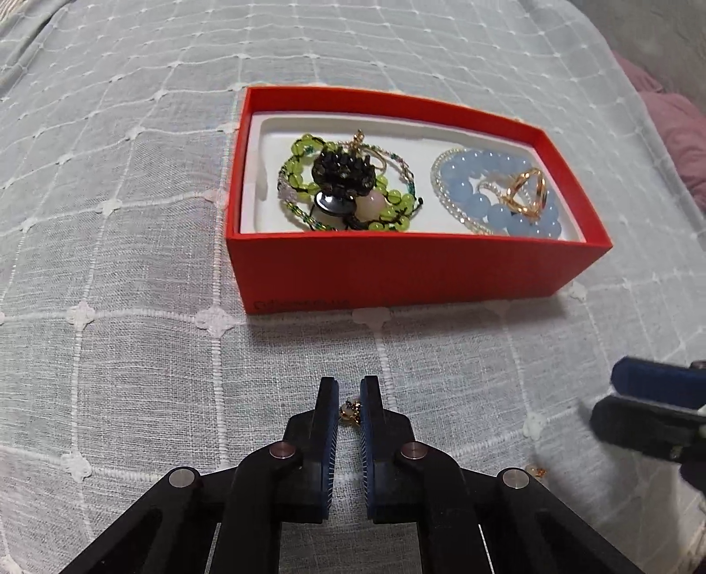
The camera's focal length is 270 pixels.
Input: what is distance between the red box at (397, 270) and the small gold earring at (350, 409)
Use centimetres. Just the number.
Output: 5.8
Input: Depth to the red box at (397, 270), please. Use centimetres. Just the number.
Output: 11.9
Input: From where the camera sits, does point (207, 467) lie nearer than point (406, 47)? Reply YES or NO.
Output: YES
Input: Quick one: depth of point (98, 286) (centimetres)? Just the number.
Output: 12.4
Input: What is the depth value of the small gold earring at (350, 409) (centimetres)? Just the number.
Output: 12.3
